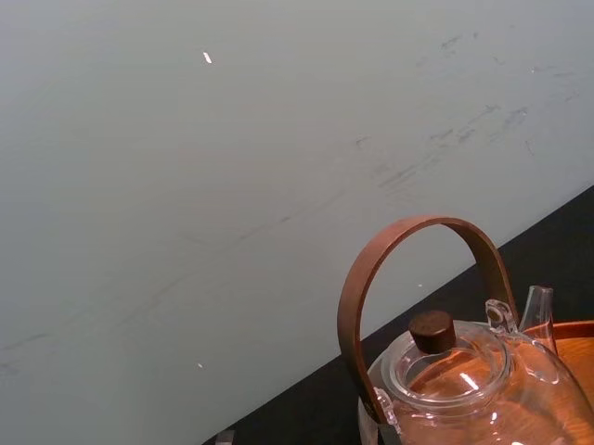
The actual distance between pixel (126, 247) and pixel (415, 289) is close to 35.0 cm.
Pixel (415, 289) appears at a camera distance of 47.8 cm.
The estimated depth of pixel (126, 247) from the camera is 38.4 cm.
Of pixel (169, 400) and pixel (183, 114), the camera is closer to pixel (183, 114).
